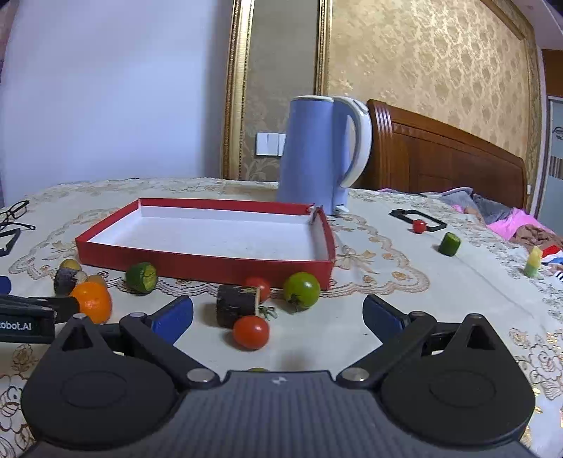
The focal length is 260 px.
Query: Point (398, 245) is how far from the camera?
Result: It's roughly 39.1 cm from the lens.
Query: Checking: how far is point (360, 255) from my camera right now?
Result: Around 35.0 cm.
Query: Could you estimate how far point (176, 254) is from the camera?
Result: I'd say 25.2 cm.
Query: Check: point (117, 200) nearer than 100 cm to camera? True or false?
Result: true
